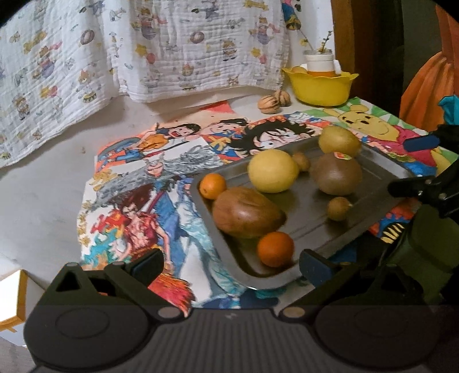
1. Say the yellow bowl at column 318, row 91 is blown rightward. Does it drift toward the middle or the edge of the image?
The edge.
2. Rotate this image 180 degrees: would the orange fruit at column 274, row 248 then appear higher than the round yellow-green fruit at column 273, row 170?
Yes.
